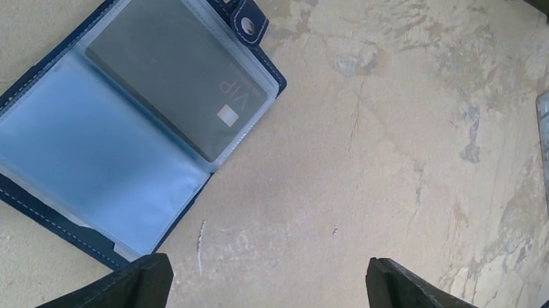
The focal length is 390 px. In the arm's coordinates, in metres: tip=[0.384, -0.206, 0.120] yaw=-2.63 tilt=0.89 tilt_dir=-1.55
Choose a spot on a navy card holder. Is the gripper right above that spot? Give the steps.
Navy card holder: at (33, 173)
Going straight down, the gripper lands at: (185, 225)
Error right in the image ≈ -0.077 m
Error up in the image ≈ 0.033 m
Image right, in the arm's axes = (cos(yaw), sin(yaw)) = (cos(-2.63), sin(-2.63)) = (-0.872, -0.490)
Image up, in the arm's axes = (-sin(yaw), cos(yaw)) = (0.490, -0.872)
Move = error right × image right + error up × image up = -0.077 × (-0.872, -0.490) + 0.033 × (0.490, -0.872) = (0.083, 0.009) m
New position = tip + move = (0.384, -0.206) + (0.083, 0.009) = (0.467, -0.197) m
Length of the move = √(0.083² + 0.009²) = 0.083 m
Lined up (within 0.02 m)? 0.083 ≥ 0.02, so no
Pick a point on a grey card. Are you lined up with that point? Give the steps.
Grey card: at (170, 67)
Going straight down, the gripper lands at: (185, 225)
Error right in the image ≈ -0.013 m
Error up in the image ≈ 0.089 m
Image right, in the arm's axes = (cos(yaw), sin(yaw)) = (cos(-2.63), sin(-2.63)) = (-0.872, -0.490)
Image up, in the arm's axes = (-sin(yaw), cos(yaw)) = (0.490, -0.872)
Move = error right × image right + error up × image up = -0.013 × (-0.872, -0.490) + 0.089 × (0.490, -0.872) = (0.055, -0.071) m
New position = tip + move = (0.384, -0.206) + (0.055, -0.071) = (0.439, -0.277) m
Length of the move = √(0.055² + (-0.071)²) = 0.090 m
Lined up (within 0.02 m)? 0.090 ≥ 0.02, so no
